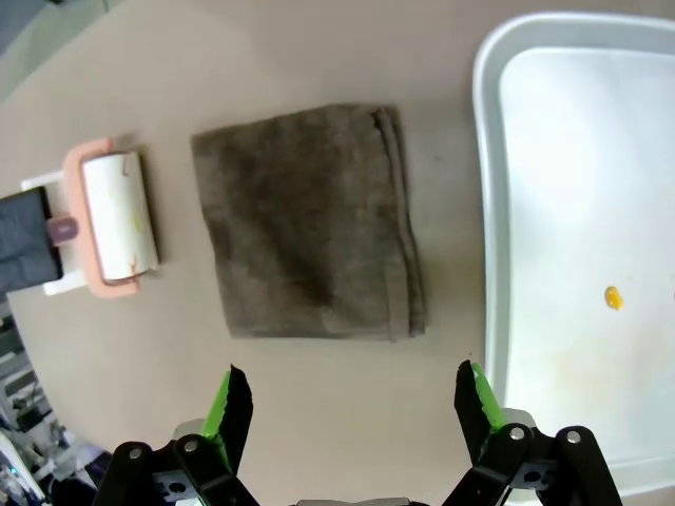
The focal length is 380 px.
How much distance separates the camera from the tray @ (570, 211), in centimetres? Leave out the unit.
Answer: 21.1
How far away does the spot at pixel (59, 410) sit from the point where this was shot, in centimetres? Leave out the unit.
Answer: 55.3
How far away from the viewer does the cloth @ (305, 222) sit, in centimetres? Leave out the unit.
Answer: 26.4
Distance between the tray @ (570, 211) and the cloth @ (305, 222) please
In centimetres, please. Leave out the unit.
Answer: 17.7
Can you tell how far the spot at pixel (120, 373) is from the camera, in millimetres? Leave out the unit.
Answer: 420
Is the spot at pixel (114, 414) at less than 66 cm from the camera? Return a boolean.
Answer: true
